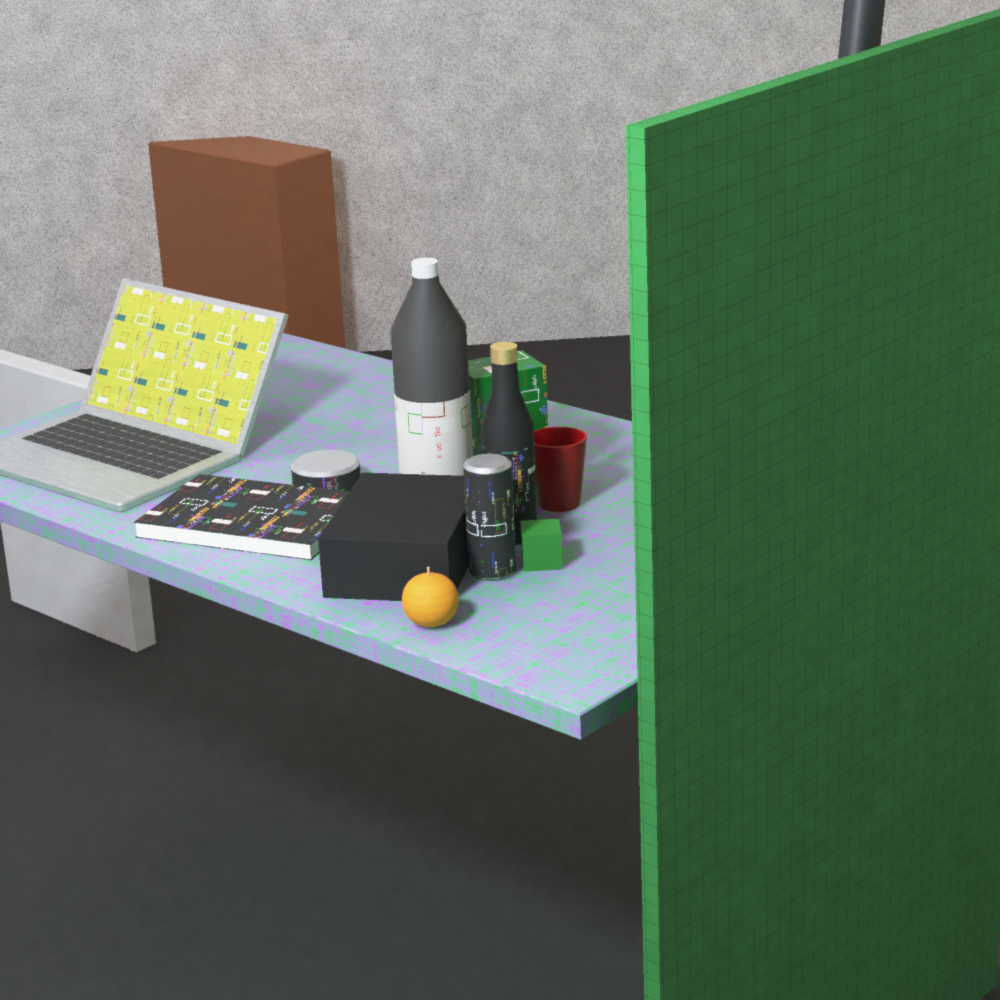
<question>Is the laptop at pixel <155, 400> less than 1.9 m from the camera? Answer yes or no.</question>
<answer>no</answer>
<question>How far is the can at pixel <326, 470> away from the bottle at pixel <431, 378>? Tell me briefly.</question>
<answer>Best guess: 0.23 m.</answer>
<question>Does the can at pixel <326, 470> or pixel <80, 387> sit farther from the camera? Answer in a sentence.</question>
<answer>It's pixel <80, 387>.</answer>
